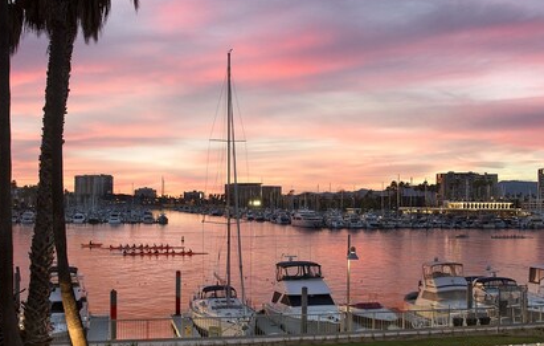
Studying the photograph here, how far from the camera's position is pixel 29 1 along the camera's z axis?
1882 centimetres

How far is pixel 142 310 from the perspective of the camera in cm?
4953

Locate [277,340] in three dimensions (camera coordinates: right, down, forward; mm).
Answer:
(206, 5482, 22477)

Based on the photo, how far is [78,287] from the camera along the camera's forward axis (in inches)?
1531

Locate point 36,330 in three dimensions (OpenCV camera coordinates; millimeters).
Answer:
(-5845, 3946, 17419)

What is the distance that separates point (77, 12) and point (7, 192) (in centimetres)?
496

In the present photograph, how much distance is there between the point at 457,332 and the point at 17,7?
17.5 metres

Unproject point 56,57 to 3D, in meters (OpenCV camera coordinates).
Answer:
(-5.09, -2.72, 16.70)

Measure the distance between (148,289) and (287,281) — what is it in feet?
98.6

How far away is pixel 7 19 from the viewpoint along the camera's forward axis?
651 inches

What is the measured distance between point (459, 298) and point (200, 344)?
20514 mm

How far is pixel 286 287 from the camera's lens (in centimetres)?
3473

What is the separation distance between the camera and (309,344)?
21.8 metres

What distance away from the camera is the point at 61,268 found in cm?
1628

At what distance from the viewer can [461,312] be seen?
1008 inches

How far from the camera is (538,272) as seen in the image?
1810 inches

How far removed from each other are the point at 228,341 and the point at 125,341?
316 centimetres
